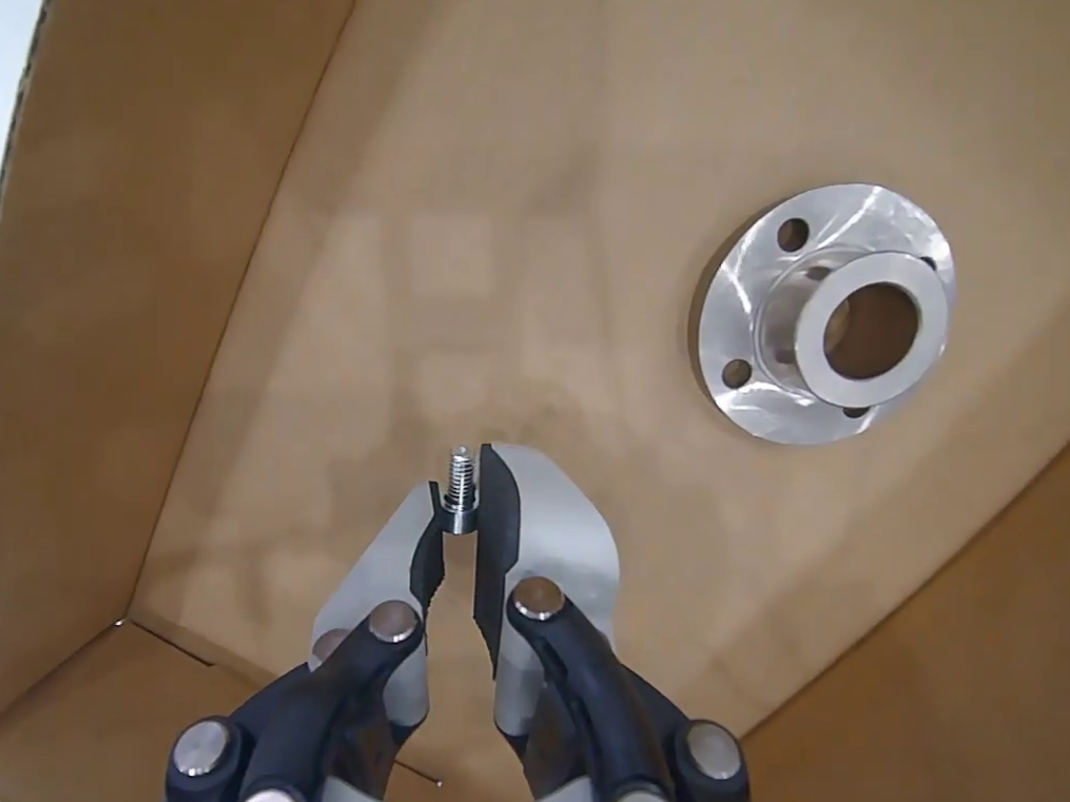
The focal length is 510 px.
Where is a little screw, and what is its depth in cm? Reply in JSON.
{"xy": [458, 477], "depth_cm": 11.9}
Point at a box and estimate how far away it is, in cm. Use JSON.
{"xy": [168, 348], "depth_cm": 10.8}
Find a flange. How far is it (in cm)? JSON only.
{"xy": [821, 326], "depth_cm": 9.4}
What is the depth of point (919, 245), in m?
0.096
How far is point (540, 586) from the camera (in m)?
0.086
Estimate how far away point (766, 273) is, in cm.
10.3
